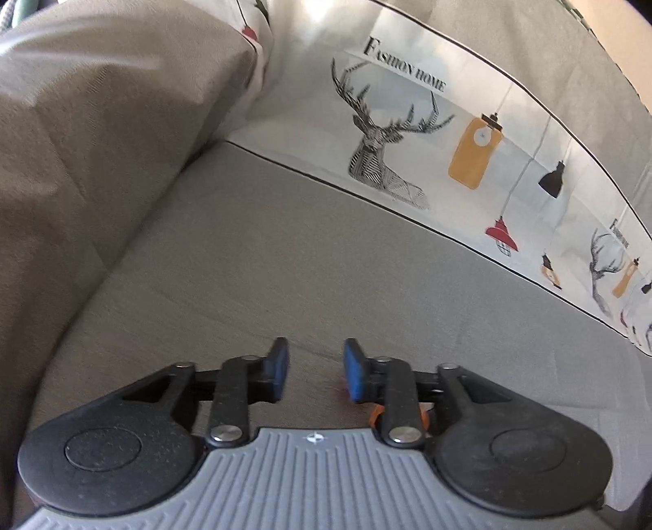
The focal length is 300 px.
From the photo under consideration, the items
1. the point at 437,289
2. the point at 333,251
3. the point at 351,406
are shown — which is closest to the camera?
the point at 351,406

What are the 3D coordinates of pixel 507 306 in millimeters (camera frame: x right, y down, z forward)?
(247, 45, 339)

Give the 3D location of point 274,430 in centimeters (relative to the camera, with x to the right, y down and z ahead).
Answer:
(-1.0, 3.6, 6.3)

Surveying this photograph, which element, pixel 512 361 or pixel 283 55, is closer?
pixel 512 361

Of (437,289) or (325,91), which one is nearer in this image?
(437,289)

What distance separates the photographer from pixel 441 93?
35.3 cm

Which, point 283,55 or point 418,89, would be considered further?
point 418,89

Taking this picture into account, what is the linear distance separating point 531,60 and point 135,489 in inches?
22.25

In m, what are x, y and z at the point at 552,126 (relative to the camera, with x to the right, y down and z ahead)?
(0.383, -0.239, 0.342)

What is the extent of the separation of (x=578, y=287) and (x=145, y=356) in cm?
71.2

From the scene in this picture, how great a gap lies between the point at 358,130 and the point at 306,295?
10.48 inches

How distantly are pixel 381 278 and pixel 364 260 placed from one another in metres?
0.024

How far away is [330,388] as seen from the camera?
208mm

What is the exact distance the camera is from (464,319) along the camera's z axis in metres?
0.299

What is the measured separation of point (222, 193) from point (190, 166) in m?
0.045

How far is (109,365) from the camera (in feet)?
0.480

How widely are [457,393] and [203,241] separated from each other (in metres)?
0.217

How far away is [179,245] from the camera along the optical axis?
0.221m

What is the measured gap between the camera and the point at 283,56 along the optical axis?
32.6 centimetres

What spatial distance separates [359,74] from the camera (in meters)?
0.350

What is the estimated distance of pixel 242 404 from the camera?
0.073m

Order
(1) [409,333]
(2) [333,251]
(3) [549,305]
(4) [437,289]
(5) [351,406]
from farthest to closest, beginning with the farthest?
(3) [549,305], (4) [437,289], (2) [333,251], (1) [409,333], (5) [351,406]

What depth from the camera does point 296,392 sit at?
198 millimetres
